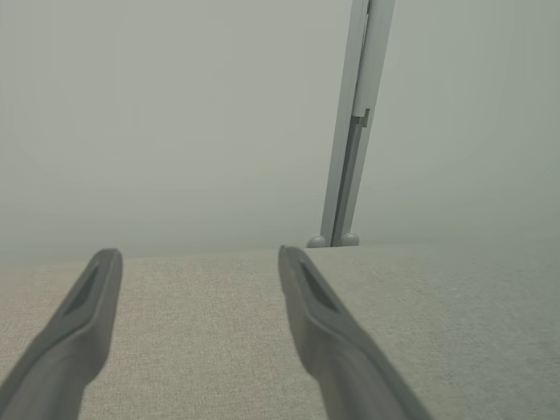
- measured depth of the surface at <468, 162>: 0.907 metres
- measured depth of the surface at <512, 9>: 0.796 metres
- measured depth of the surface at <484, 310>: 0.436 metres
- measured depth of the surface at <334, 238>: 0.912 metres
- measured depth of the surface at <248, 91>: 0.720 metres
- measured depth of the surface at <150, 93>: 0.667 metres
